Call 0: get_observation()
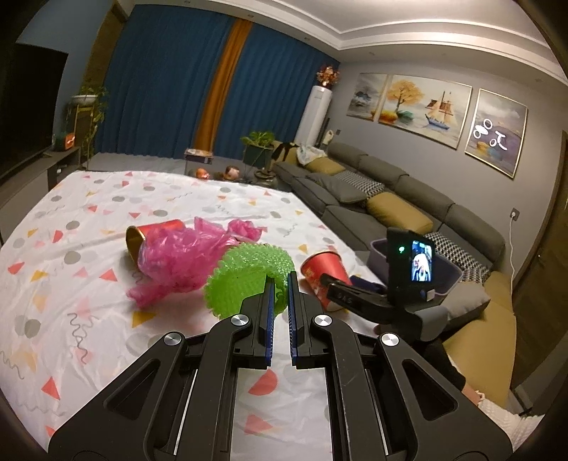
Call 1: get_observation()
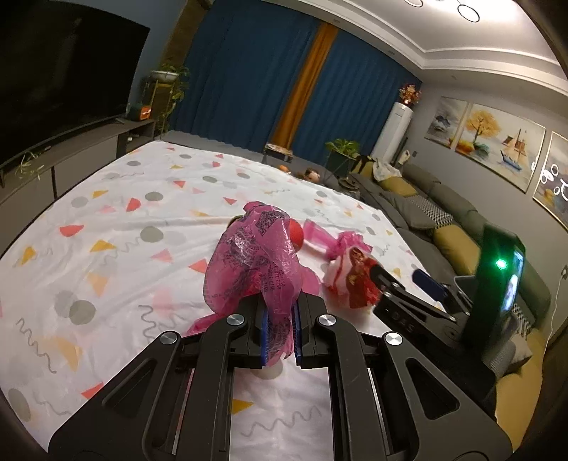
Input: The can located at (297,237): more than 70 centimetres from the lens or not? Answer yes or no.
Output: no
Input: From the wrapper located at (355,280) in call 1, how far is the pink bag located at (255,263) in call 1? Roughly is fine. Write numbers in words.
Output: eighteen centimetres
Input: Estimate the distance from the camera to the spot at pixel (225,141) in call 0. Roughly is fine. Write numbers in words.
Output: three hundred thirteen centimetres
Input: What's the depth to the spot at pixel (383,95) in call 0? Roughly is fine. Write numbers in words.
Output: two hundred thirty-two centimetres
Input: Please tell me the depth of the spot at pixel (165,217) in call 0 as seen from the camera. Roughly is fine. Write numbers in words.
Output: forty centimetres
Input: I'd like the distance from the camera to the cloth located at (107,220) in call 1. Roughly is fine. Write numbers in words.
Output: twenty-three centimetres
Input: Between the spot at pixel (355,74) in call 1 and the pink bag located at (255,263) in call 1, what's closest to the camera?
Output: the pink bag located at (255,263) in call 1
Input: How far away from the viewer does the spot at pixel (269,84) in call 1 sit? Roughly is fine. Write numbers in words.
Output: two hundred sixty-seven centimetres
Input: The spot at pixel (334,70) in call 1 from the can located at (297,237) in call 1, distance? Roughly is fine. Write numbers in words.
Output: three hundred forty centimetres
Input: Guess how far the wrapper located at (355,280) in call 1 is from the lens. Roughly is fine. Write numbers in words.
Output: twenty-four centimetres
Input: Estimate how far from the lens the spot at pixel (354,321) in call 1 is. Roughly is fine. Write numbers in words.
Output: twenty-five centimetres
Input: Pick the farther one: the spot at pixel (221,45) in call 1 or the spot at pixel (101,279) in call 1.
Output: the spot at pixel (221,45) in call 1
